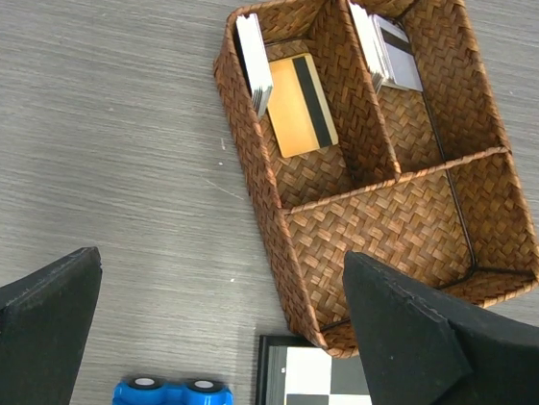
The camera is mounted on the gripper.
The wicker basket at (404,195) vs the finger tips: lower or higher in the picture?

higher

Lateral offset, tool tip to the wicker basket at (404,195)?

16.9 centimeters right

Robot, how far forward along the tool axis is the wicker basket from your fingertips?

17.4 centimeters

